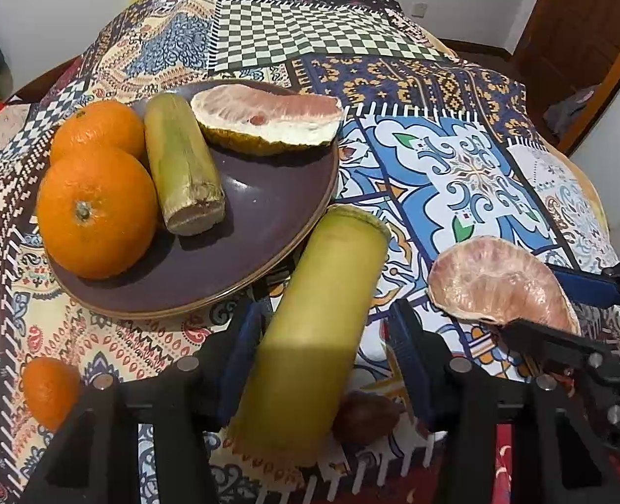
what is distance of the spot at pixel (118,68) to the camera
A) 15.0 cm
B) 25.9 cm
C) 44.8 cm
B)

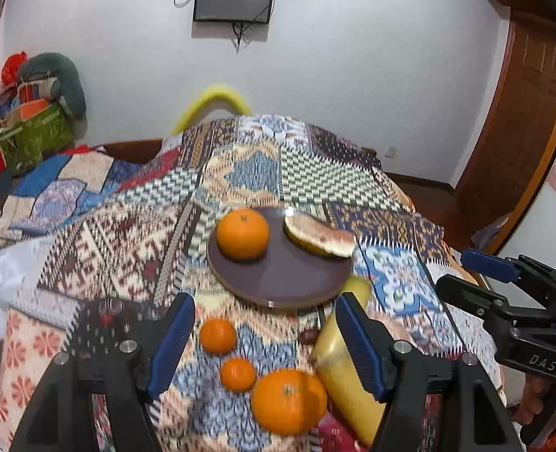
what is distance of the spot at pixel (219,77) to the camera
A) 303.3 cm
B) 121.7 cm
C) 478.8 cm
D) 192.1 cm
B)

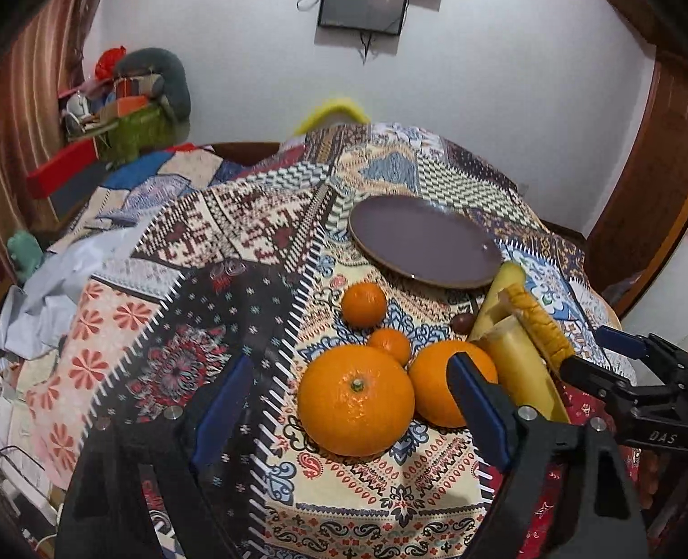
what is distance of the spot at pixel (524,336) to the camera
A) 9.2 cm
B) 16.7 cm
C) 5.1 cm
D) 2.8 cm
B)

